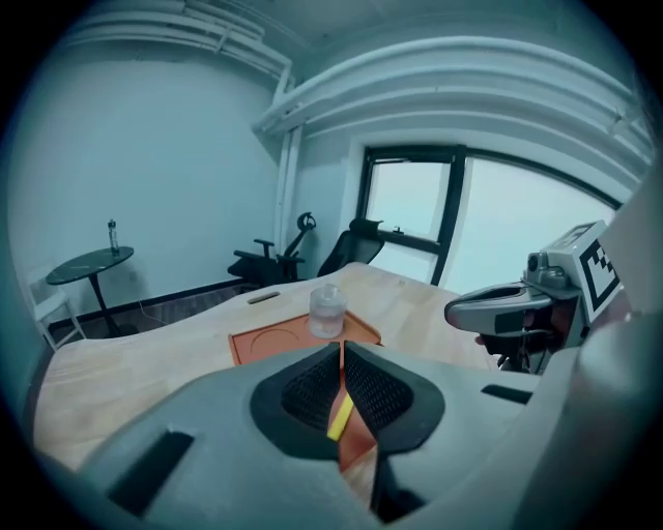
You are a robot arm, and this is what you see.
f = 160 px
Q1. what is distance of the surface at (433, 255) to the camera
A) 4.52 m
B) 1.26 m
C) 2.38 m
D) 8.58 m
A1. B

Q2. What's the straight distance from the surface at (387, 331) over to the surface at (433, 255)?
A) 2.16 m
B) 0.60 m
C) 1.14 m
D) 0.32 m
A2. C

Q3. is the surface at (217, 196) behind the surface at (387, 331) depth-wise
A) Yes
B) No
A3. A

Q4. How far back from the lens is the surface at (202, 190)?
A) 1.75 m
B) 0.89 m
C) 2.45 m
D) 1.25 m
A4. D

